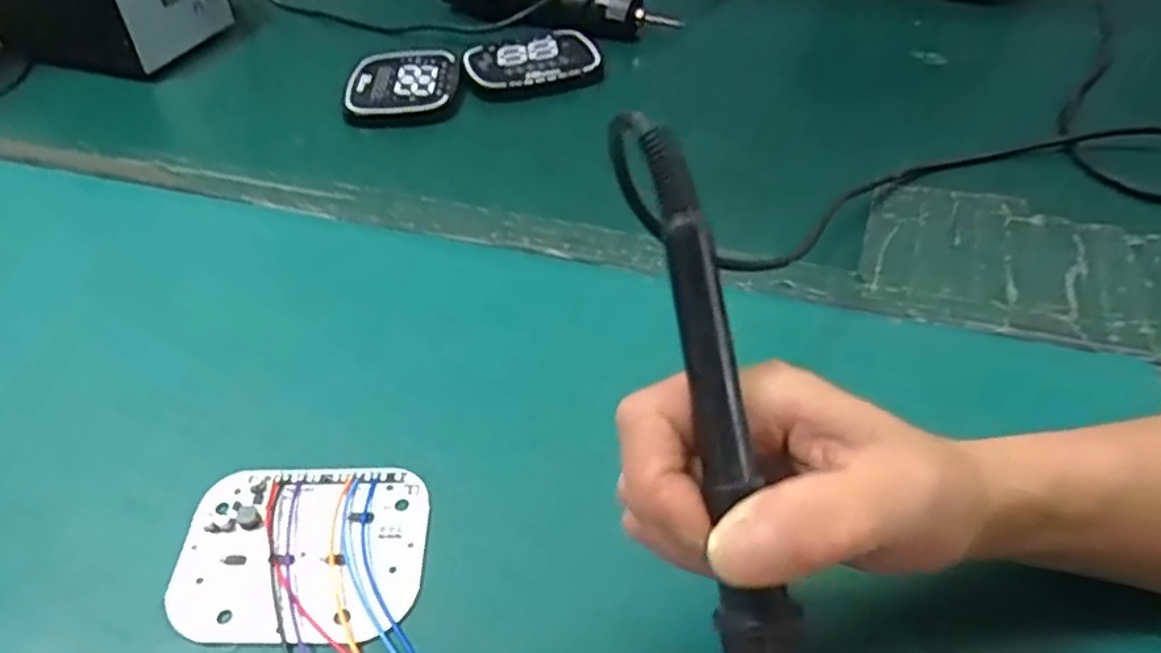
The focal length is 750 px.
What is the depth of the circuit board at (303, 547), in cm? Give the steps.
Endpoints: (175, 563), (424, 563)
Actual size ≈ 10.5 cm
Apparent size = 424 − 175 = 249 px
Depth = focal length × actual size / apparent size = 750 × 10.5 / 249 = 31.6 cm
